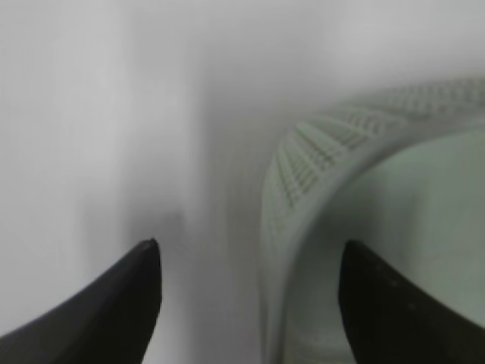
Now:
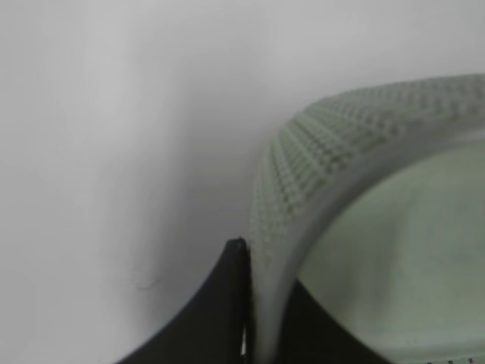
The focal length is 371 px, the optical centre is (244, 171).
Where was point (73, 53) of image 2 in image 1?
[37, 267]
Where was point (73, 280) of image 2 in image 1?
out of view
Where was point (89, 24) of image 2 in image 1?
[55, 233]
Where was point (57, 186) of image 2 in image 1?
out of view
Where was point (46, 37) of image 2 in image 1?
[2, 251]
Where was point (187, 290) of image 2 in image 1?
out of view
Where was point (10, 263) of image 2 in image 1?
out of view
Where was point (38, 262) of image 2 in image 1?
out of view
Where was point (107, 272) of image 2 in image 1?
out of view
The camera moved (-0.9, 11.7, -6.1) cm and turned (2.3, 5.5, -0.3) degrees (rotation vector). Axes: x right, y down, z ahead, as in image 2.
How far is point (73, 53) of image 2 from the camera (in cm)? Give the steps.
Same point in image 1: (37, 267)
Lens distortion: small
Corrected for the turn = (37, 267) rotated by (-2.3, -5.5, 0.3) degrees = (-16, 288)
Shift in y = 288 - 53 = 235 px
Pixels from centre = 288 - 171 = 117 px
Depth = (focal length * move down - pixels from centre * move ahead) / shift = (371 * 11.7 - 117 * (-6.1)) / 235 = (4340.7 - (-713.7)) / 235 = 5054.4 / 235 = 21.5 cm
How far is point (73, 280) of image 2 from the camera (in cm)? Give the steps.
Same point in image 1: out of view, so can't triangulate
Depth ~ 25.1 cm
